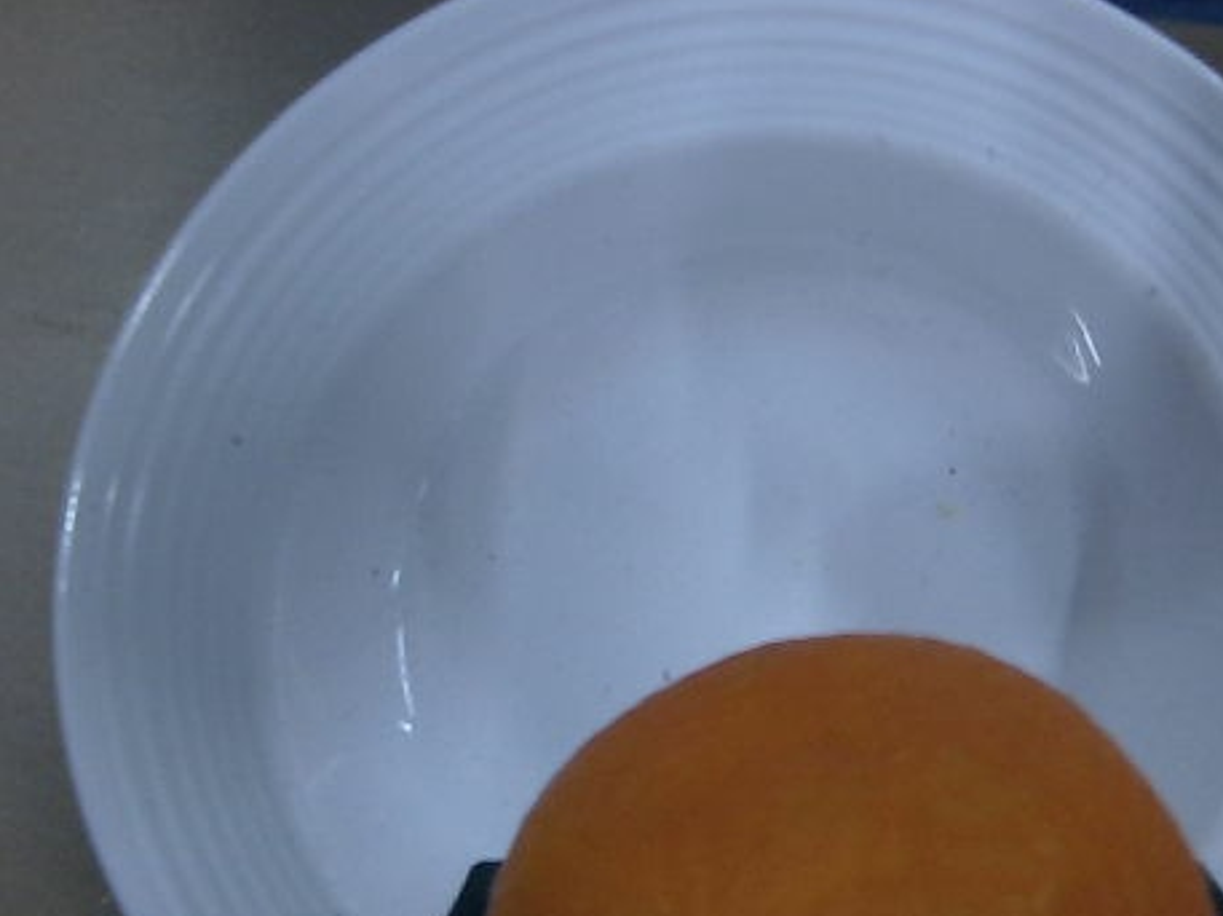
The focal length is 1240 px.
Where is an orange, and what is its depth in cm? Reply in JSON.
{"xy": [857, 871], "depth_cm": 11.3}
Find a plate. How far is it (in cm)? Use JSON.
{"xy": [718, 290], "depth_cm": 19.0}
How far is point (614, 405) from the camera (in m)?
0.19
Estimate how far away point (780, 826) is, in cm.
11.9
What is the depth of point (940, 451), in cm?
20.0
